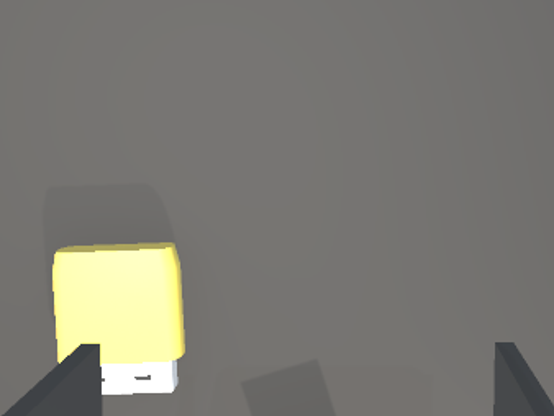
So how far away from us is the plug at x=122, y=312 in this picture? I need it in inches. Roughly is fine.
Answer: 8 inches
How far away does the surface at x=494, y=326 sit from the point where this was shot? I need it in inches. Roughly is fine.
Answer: 7 inches
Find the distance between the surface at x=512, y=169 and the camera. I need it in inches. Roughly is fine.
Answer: 7 inches
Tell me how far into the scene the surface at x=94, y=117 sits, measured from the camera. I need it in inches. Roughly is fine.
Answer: 8 inches
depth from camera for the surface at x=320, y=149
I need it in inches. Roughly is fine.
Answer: 7 inches
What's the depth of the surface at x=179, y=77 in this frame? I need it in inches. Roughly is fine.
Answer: 7 inches
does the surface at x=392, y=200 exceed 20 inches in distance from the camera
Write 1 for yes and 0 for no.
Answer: 0
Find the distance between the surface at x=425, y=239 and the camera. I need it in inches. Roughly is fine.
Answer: 7 inches
